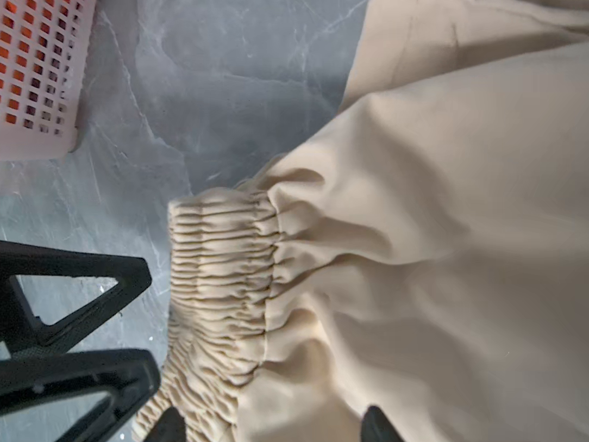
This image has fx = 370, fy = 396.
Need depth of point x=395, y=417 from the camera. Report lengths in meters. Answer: 0.132 m
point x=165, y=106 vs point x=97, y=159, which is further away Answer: point x=97, y=159
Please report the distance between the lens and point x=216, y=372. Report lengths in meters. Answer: 0.141 m
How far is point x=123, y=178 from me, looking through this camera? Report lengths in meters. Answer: 0.289 m
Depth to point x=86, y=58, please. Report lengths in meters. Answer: 0.323 m
